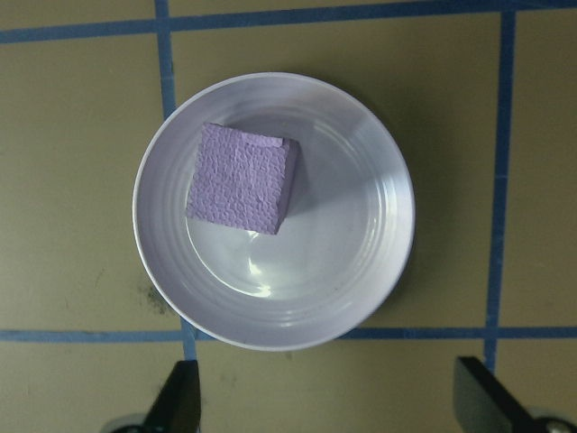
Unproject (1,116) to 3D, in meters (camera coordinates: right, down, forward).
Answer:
(-0.226, -0.075, 0.320)

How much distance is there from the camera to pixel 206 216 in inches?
10.38

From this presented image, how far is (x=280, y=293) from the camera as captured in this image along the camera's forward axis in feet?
1.07

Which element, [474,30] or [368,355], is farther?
[368,355]

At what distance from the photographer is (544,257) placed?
31.2 cm

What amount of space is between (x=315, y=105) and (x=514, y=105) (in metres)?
0.14

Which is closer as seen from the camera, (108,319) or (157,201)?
(157,201)

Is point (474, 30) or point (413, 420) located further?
point (413, 420)

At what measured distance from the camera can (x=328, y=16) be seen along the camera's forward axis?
293 mm

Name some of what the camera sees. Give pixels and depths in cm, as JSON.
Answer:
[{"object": "block", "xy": [242, 177], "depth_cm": 25.7}]

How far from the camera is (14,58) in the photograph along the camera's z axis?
1.022ft

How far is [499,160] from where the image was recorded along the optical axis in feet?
0.99

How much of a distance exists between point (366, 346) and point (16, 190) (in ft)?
1.00

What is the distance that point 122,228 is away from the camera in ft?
1.08

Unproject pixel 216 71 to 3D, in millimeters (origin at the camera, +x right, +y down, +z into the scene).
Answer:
(-56, -104, 304)

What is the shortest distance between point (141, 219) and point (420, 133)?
0.21 metres

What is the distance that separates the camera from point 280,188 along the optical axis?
0.840 feet

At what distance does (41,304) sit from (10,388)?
87 millimetres
